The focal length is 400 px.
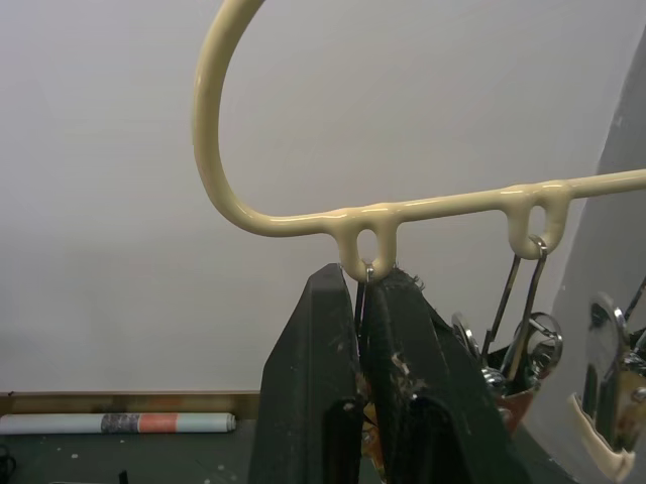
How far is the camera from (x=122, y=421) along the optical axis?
3.050ft

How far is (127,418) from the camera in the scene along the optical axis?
93.6 centimetres

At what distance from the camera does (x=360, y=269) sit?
0.084 meters

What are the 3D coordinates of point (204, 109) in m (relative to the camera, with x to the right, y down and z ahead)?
(-0.019, -0.022, 0.066)

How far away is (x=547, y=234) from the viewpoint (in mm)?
101

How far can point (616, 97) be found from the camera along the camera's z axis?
757mm

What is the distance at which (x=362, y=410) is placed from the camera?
60 mm

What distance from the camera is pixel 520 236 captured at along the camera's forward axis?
8.9 centimetres

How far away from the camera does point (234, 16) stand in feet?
0.207

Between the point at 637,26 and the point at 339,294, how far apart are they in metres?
0.966

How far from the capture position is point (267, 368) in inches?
2.66

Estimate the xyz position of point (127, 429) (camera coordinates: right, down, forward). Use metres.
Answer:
(-0.455, 0.451, 0.927)

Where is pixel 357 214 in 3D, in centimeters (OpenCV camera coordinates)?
(0.8, -0.5, 8.5)
